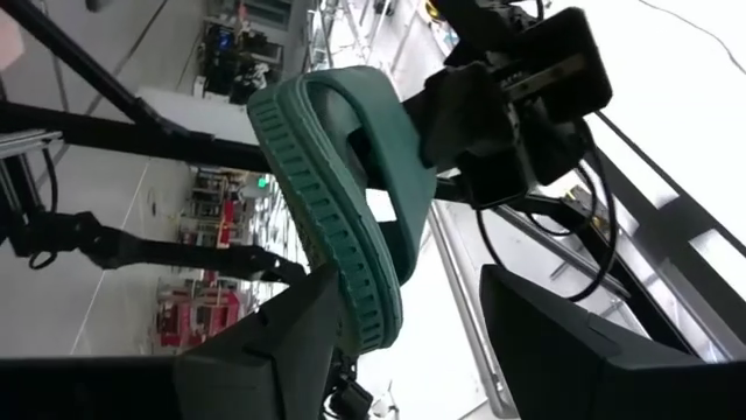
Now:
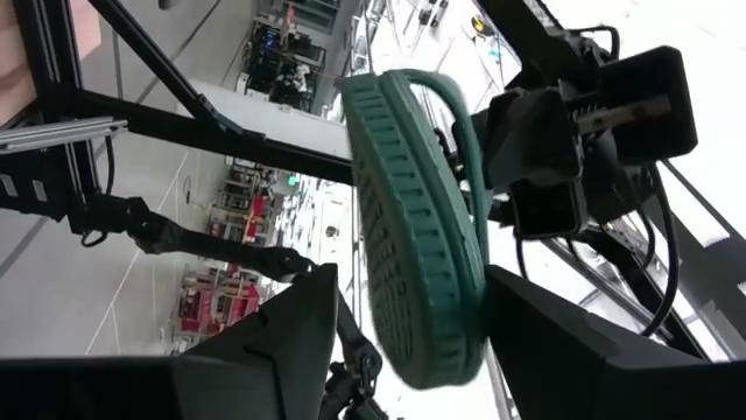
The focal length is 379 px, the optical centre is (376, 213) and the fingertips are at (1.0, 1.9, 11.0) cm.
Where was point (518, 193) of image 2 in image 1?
[466, 165]
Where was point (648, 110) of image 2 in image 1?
[566, 70]
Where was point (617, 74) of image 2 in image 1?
[534, 39]
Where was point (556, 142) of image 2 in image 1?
[489, 112]
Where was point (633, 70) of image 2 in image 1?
[547, 34]
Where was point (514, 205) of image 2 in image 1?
[466, 178]
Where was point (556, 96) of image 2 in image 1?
[481, 69]
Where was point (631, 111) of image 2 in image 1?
[550, 73]
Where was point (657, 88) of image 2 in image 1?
[571, 48]
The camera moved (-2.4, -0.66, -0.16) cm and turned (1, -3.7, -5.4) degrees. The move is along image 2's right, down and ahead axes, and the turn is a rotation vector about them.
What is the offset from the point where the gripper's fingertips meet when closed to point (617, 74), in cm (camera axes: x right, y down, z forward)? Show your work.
Match in image 1: (534, 39)
Lens distortion: small
Corrected for the turn = (534, 39) rotated by (-1, 3.7, 5.4) degrees = (578, 59)
Disparity in x = 578 - 617 = -39 px
Pixels from centre = 578 - 376 = 202 px
Depth = (focal length * move right - pixels from centre * move ahead) / disparity = (379 * (-2.4) - 202 * (-0.16)) / (-39) = (-909.6 - (-32.32)) / (-39) = -877.28 / (-39) = 22.5 cm
Right of the camera ~ 14.5 cm
Down from the camera ~ -8.4 cm
From the fingertips = (right, down, depth) - fingertips = (14.5, -8.4, 22.5) - (1.0, 1.9, 11.0) = (13.5, -10.3, 11.5) cm
Between the fingers? no
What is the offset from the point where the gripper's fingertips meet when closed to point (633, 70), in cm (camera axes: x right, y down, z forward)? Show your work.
Match in image 1: (547, 34)
Lens distortion: small
Corrected for the turn = (547, 34) rotated by (-1, 3.7, 5.4) degrees = (592, 55)
Disparity in x = 592 - 633 = -41 px
Pixels from centre = 592 - 376 = 216 px
Depth = (focal length * move right - pixels from centre * move ahead) / disparity = (379 * (-2.4) - 216 * (-0.16)) / (-41) = (-909.6 - (-34.56)) / (-41) = -875.04 / (-41) = 21.3 cm
Right of the camera ~ 14.7 cm
Down from the camera ~ -8.2 cm
From the fingertips = (right, down, depth) - fingertips = (14.7, -8.2, 21.3) - (1.0, 1.9, 11.0) = (13.7, -10.1, 10.3) cm
Between the fingers? no
